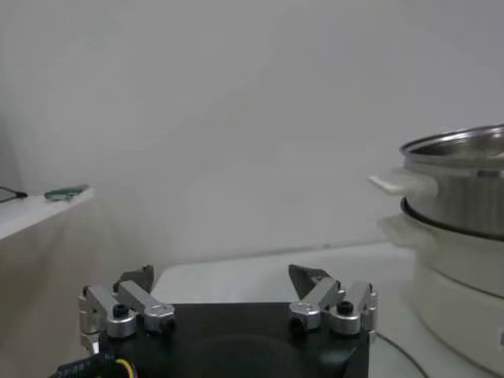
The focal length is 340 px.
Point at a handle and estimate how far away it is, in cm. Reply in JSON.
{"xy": [403, 183], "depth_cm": 35.3}
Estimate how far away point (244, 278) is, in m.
0.63
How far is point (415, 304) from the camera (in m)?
0.46
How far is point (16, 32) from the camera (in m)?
0.71
